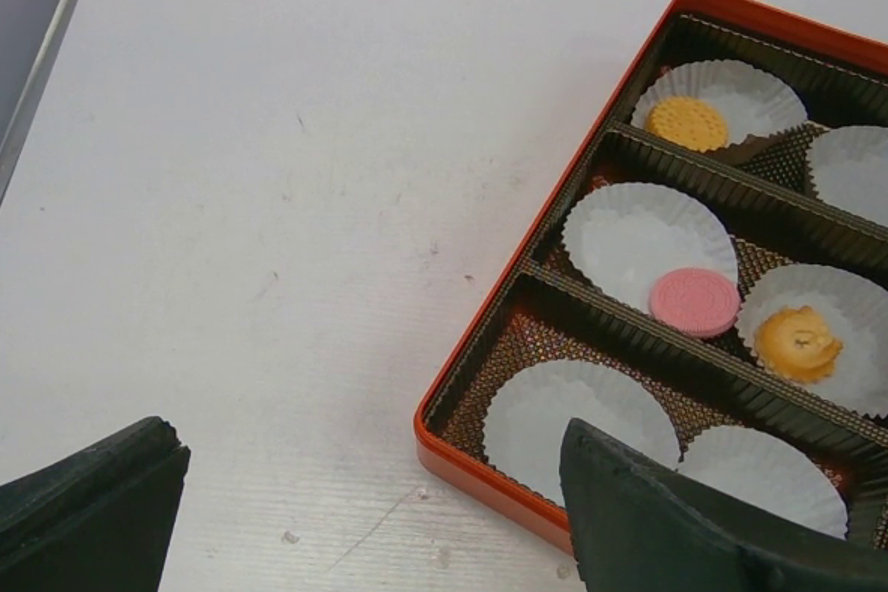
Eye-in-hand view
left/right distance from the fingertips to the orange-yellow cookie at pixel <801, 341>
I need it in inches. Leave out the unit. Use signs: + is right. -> 8.7
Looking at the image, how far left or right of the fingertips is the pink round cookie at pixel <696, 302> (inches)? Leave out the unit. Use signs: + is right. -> 6.6
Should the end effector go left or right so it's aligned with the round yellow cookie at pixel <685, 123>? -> right
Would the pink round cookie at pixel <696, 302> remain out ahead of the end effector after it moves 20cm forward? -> no
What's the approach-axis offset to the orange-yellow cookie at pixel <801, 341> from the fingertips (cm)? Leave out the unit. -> 14.2
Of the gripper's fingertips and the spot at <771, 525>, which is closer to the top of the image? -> the gripper's fingertips
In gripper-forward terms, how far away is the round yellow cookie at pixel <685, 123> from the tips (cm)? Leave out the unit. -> 27.5
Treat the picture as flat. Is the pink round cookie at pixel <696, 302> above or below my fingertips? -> above
